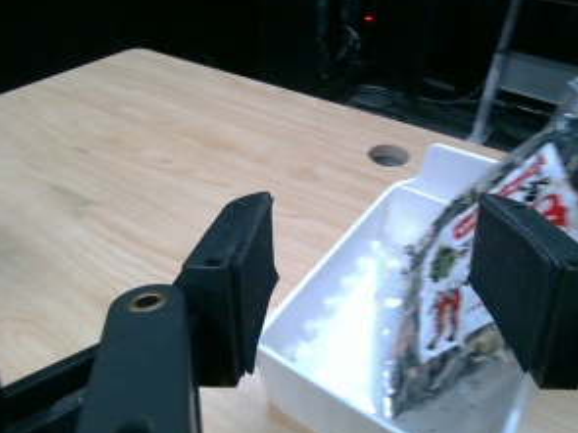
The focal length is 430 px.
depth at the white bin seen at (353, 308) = 13.1 inches
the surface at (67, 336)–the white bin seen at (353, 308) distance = 8.4 inches
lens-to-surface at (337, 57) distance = 73.5 inches
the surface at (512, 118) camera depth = 68.7 inches
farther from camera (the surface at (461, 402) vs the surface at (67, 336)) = The surface at (67, 336)
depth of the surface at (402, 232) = 14.4 inches
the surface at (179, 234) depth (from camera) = 16.3 inches
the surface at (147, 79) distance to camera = 26.9 inches
